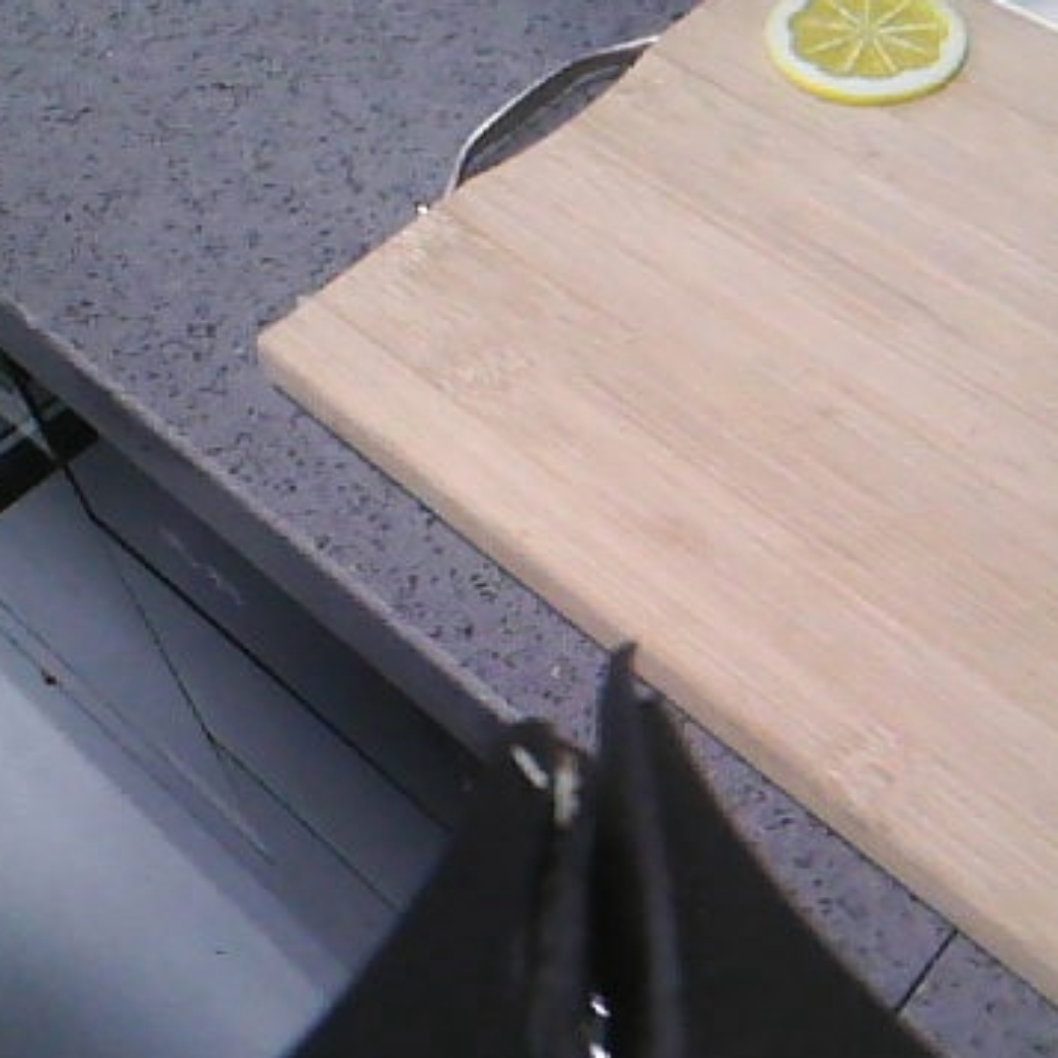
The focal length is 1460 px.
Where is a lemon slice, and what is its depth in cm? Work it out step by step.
Position in the image: (863, 40)
Endpoints: (766, 38), (964, 38)
Size in the image = 964 - 766 = 198 px
Actual size ≈ 5.8 cm
Distance = focal length * actual size / size in the image = 1460 * 5.8 / 198 = 42.8 cm
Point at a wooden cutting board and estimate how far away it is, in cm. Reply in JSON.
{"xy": [1023, 440], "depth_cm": 34.7}
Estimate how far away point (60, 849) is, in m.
1.175
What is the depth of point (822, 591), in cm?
32.3
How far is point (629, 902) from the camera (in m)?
0.087
